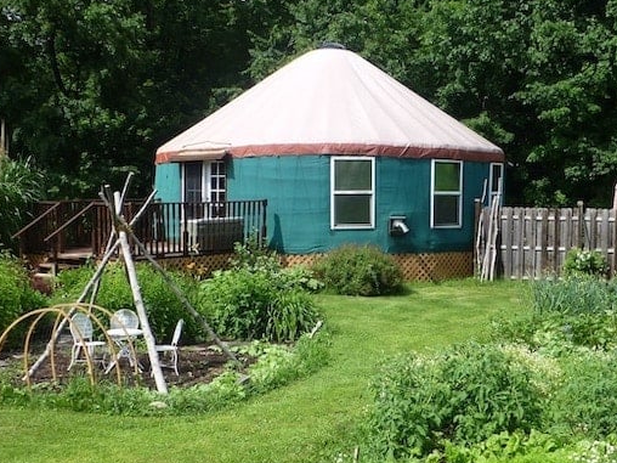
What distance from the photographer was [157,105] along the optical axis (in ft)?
78.5

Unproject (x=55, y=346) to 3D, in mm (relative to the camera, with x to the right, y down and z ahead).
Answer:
(-2600, 1192, 9112)

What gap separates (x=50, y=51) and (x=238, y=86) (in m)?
5.14

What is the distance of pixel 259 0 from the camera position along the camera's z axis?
81.3 ft

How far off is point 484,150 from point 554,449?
39.9ft

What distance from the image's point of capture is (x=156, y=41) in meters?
25.8

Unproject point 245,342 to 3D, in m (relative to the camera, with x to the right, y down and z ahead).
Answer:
(-0.68, 1.22, 9.61)

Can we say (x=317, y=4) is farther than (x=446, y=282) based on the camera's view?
Yes

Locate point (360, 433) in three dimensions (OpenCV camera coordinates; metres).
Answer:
(0.35, 1.34, 5.69)

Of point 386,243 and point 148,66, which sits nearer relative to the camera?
point 386,243

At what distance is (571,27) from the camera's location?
60.2ft

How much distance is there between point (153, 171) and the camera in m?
24.3

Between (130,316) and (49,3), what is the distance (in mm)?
16021

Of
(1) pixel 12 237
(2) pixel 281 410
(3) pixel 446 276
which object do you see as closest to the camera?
(2) pixel 281 410

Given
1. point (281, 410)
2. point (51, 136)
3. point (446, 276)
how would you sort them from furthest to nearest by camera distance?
point (51, 136) > point (446, 276) > point (281, 410)

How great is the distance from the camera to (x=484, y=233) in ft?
52.8

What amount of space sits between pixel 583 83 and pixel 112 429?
14.9 m

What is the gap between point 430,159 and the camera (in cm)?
1546

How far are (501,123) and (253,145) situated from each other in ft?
25.8

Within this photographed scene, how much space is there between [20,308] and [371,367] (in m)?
3.67

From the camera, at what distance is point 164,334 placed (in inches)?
369

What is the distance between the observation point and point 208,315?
9882 millimetres
